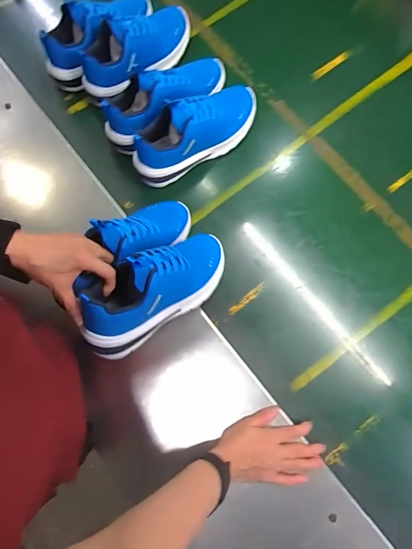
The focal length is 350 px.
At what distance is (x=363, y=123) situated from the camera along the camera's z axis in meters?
0.692

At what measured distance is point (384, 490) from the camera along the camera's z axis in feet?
1.743

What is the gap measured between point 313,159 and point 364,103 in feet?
0.531

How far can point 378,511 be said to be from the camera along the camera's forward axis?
51.8cm

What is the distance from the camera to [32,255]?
412 mm

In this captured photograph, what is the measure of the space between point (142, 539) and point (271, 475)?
232 millimetres

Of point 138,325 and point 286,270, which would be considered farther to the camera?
point 286,270

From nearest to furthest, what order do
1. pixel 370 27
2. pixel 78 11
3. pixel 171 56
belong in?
pixel 78 11 < pixel 171 56 < pixel 370 27

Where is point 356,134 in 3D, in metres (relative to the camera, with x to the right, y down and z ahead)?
(0.302, -0.280, 0.693)

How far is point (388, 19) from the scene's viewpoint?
2.503 feet

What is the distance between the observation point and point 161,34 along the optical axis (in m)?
0.671

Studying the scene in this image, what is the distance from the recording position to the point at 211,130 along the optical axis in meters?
0.608

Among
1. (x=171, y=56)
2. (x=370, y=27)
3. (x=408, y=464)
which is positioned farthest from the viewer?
(x=370, y=27)

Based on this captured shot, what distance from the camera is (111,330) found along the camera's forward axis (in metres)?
0.455

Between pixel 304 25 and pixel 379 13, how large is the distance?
0.158 metres

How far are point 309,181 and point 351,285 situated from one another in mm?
212

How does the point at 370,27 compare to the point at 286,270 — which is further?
the point at 370,27

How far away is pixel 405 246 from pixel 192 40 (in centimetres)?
59.2

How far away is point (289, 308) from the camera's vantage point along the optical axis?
0.609 metres

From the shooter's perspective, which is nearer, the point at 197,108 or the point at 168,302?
the point at 168,302

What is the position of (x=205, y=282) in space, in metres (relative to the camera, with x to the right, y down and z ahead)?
(-0.001, 0.012, 0.536)

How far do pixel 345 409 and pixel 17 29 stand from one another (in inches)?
42.44

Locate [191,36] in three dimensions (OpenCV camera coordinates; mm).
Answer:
(-30, -497, 721)
